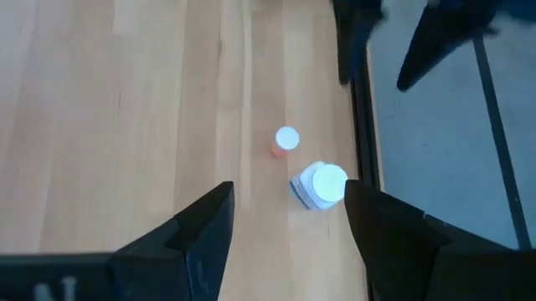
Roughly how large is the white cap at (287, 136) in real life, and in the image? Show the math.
Actual span ≈ 2.7 cm
Opposite edges: (287, 126), (287, 150)
Span in pixels = 150 − 126 = 24 px
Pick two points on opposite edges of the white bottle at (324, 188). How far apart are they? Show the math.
Actual span ≈ 4.9 cm
Opposite edges: (308, 166), (335, 203)
Span in pixels = √((335 − 308)² + (203 − 166)²) = 46 px
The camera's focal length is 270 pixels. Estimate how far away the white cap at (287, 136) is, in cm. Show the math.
Distance from the camera = focal length × actual span / span in pixels = 270 × 2.7 / 24 = 30.4 cm
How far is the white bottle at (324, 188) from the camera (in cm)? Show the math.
Distance from the camera = focal length × actual span / span in pixels = 270 × 4.9 / 46 = 28.8 cm
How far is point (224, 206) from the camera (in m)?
0.086
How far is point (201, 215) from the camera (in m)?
0.076
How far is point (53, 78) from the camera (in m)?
0.341
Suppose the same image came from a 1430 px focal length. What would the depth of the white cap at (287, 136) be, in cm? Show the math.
Distance from the camera = focal length × actual span / span in pixels = 1430 × 2.7 / 24 = 160.9 cm
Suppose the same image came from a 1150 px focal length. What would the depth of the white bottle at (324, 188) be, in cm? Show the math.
Distance from the camera = focal length × actual span / span in pixels = 1150 × 4.9 / 46 = 122.5 cm
